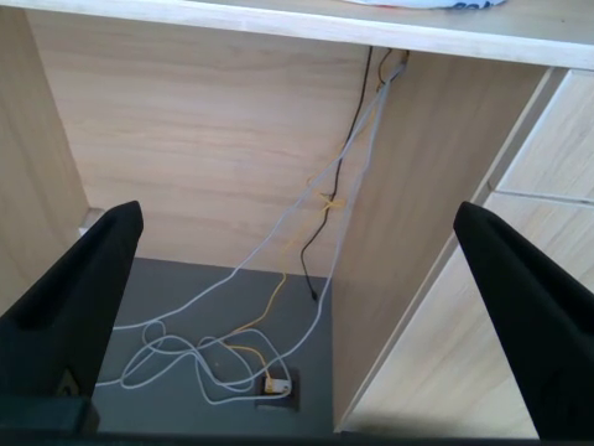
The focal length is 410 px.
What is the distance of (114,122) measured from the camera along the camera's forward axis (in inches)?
36.66

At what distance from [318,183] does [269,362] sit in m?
0.487

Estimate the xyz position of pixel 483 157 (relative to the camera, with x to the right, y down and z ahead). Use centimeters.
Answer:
(19.6, -6.8, 45.3)

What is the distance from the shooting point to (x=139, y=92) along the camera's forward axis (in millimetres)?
881

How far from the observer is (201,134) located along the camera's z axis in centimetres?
94.9

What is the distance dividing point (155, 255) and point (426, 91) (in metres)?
0.931

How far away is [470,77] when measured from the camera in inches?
19.74

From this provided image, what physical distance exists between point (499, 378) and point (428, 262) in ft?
0.987

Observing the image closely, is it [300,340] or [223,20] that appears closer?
[223,20]

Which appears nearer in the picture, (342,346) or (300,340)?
(342,346)

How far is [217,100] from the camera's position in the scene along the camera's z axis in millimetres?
890

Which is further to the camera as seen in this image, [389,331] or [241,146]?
[241,146]

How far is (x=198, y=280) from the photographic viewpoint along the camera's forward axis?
122.2 centimetres

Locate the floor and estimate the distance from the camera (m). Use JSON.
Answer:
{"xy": [186, 309], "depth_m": 1.160}

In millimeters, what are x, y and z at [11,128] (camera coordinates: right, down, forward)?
(-550, -182, 769)

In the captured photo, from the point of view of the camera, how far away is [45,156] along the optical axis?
34.84 inches

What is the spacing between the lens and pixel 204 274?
4.071ft

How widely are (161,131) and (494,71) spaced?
722mm
